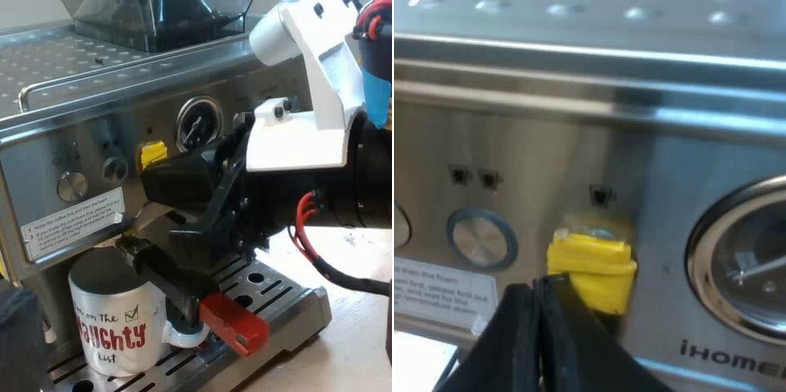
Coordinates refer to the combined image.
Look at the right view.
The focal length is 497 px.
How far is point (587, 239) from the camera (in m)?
0.12
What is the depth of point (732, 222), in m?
0.11
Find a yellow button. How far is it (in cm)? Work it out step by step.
Position in the image: (591, 259)
Endpoints: (546, 263), (632, 281)
Apparent size = √((632 - 546)² + (281 - 263)²) = 88 px
Physical size ≈ 2.2 cm
Depth = focal length · physical size / apparent size = 497 · 2.2 / 88 = 12.4 cm
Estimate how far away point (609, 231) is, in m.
0.12
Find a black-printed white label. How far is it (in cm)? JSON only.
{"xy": [394, 282], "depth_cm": 15.4}
